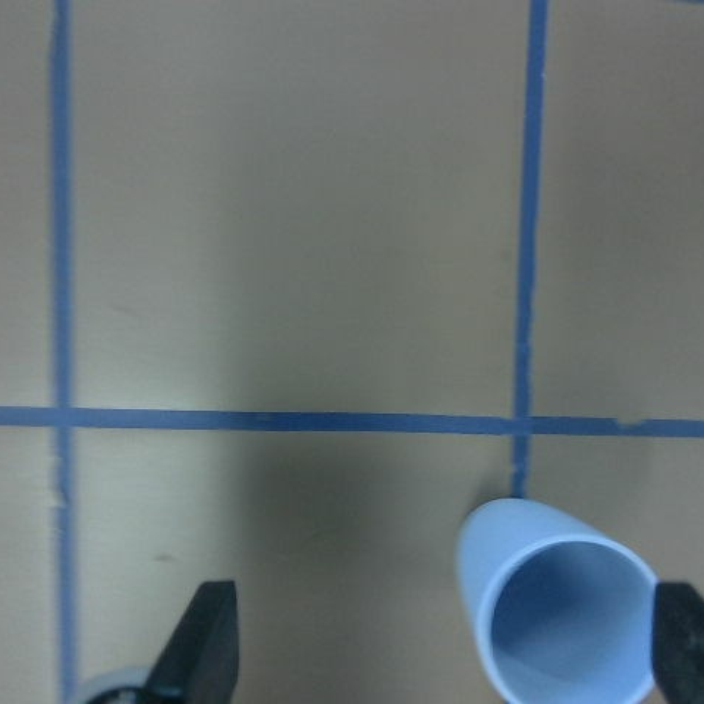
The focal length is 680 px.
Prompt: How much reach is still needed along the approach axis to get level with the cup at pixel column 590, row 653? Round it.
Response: approximately 15 cm

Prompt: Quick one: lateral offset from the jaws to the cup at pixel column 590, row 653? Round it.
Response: right by 8 cm

